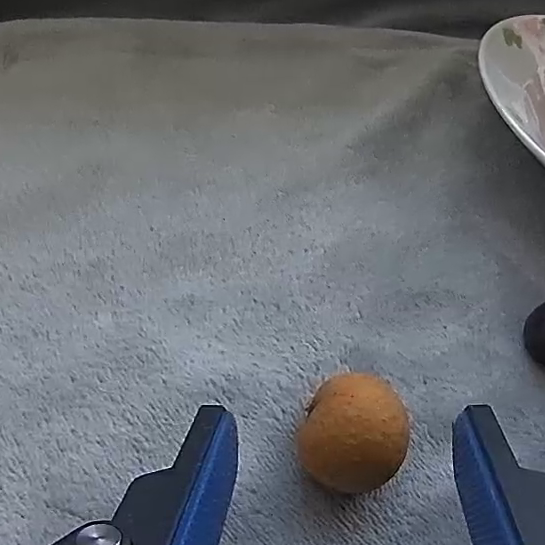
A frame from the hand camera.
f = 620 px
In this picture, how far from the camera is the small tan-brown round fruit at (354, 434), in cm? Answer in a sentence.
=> From the lens, the small tan-brown round fruit at (354, 434) is about 12.4 centimeters away.
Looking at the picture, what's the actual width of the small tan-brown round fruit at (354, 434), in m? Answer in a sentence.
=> A grasp on the small tan-brown round fruit at (354, 434) requires a jaw opening of about 0.025 meters.
